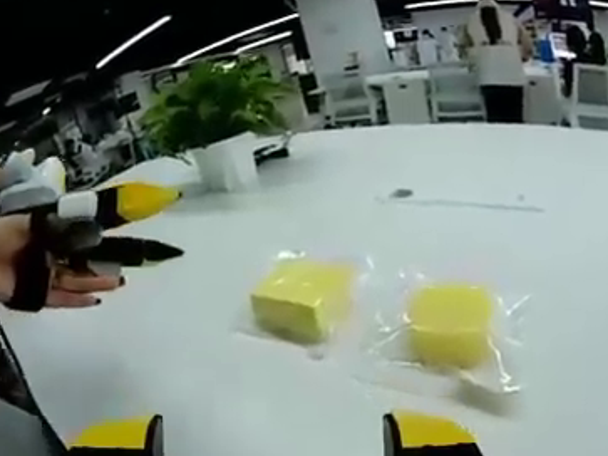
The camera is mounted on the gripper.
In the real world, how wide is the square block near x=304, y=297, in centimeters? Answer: 10.3 cm
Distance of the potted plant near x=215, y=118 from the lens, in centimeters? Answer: 73.9 cm
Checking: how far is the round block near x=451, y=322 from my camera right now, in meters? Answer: 0.258 m
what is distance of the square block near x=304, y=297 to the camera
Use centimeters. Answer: 34.2 cm
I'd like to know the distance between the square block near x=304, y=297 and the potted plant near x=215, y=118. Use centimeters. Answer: 55.8 cm
